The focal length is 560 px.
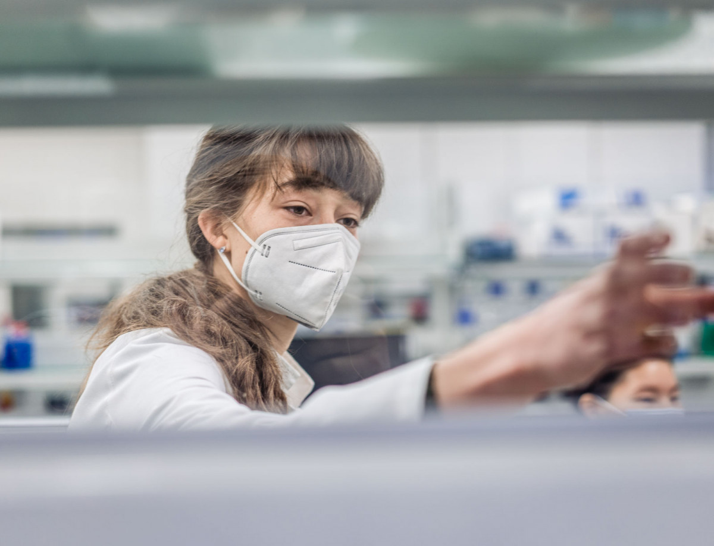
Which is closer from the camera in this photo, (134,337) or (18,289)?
(134,337)

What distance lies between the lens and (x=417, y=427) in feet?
2.02

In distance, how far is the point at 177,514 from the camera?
598 millimetres

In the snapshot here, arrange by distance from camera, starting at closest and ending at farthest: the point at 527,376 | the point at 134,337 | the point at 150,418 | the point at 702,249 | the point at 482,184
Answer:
the point at 527,376 < the point at 150,418 < the point at 134,337 < the point at 702,249 < the point at 482,184

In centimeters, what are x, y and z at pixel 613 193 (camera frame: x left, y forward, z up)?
(-151, 330, 47)

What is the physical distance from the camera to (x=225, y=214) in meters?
0.97

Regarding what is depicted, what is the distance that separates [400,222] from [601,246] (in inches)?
59.0

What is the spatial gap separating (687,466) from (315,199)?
2.03 feet

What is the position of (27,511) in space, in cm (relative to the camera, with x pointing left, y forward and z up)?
(36, 61, -26)

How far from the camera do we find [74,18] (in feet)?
2.15

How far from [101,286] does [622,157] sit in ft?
13.7

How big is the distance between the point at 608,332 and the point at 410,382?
208 millimetres

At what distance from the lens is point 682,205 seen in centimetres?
301

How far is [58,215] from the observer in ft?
12.1

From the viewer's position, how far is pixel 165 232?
1181mm

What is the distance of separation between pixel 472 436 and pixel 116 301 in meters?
0.72

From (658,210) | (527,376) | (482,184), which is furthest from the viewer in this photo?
(482,184)

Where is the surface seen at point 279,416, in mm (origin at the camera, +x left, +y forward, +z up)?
(95, 689, -176)

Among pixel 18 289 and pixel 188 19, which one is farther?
pixel 18 289

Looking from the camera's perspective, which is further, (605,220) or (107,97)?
(605,220)

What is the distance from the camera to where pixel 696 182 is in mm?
3836

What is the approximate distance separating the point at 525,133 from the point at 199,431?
5.04 metres

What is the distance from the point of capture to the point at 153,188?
3447 mm
